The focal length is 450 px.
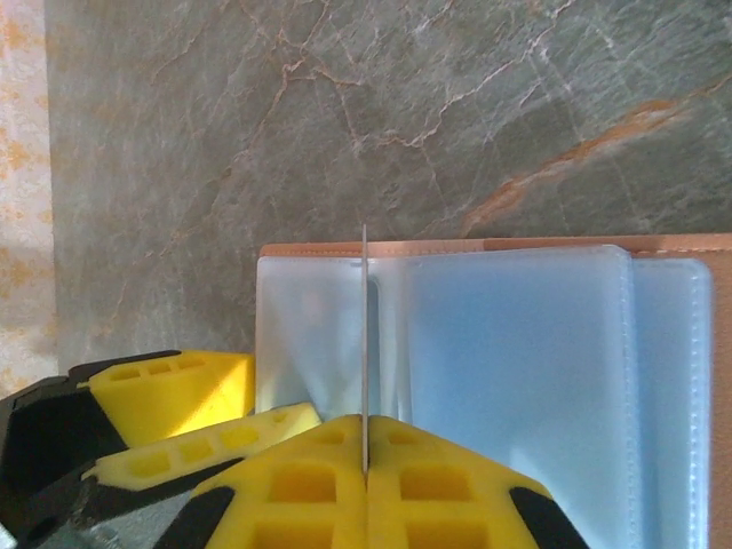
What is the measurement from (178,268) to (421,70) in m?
0.182

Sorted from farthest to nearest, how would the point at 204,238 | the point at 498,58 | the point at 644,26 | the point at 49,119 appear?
the point at 49,119
the point at 204,238
the point at 498,58
the point at 644,26

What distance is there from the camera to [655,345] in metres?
0.080

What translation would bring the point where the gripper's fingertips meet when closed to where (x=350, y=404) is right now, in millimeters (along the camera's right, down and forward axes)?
(-6, 5, 42)

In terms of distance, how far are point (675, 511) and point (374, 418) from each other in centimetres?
5.5

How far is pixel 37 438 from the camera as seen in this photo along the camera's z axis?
142 mm

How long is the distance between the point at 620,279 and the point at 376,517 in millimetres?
60

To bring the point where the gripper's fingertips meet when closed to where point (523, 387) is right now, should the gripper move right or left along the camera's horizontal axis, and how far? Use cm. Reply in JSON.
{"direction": "right", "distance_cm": 3.3}

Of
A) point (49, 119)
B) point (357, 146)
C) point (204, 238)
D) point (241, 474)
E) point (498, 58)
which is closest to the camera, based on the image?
point (241, 474)

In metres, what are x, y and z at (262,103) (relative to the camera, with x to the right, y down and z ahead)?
(-0.045, -0.070, 0.186)

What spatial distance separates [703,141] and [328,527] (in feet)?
0.301

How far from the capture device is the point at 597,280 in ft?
0.281

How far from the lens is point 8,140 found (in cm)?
52.7

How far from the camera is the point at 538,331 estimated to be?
0.094m

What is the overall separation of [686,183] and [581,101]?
0.028 meters

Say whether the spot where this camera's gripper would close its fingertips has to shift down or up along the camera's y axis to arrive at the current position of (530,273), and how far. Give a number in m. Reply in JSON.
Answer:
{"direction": "up", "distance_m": 0.035}

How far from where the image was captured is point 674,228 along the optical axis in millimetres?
86

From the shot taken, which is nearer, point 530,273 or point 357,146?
point 530,273

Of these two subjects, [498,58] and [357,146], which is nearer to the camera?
[498,58]

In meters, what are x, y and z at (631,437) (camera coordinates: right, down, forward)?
(0.048, 0.031, 0.082)

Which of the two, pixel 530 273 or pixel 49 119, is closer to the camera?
pixel 530 273

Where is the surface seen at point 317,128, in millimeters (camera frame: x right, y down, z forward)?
(-19, -51, 161)

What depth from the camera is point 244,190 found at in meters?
0.198

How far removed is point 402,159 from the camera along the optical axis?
134mm

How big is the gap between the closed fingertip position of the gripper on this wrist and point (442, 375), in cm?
2.6

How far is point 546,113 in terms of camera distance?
0.337ft

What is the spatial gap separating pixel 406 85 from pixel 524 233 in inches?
2.29
